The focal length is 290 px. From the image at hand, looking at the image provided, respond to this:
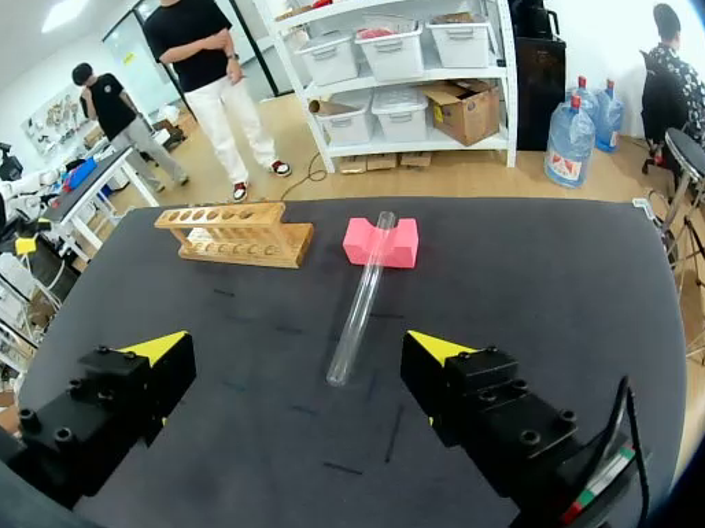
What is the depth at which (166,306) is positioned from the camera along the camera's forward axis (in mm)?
382

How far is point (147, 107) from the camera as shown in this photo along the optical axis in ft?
12.05

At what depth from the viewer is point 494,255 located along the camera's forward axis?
31.3 centimetres

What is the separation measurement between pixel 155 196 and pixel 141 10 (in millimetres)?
3081

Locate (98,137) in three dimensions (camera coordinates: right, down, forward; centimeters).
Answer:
(-382.7, -186.9, 281.8)

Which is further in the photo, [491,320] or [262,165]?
[262,165]

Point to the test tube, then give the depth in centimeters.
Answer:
(361, 301), 30.3 centimeters

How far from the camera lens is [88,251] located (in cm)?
223.6

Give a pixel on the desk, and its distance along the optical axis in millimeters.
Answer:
[543, 313], 255 millimeters

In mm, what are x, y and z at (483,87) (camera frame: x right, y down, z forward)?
(735, -890, 1207)

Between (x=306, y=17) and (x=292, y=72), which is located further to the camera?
(x=292, y=72)

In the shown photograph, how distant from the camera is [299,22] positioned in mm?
1020

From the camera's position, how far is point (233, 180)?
6.000 feet

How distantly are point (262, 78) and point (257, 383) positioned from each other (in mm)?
3922

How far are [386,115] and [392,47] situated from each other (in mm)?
438

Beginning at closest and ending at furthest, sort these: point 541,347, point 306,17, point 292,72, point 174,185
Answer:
1. point 541,347
2. point 306,17
3. point 292,72
4. point 174,185

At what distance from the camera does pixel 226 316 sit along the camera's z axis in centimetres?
34.9

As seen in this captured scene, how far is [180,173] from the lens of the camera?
2302 millimetres

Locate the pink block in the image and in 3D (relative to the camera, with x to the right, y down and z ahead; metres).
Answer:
(402,250), at (0.054, -0.014, 0.309)

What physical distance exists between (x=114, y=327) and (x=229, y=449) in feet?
1.09
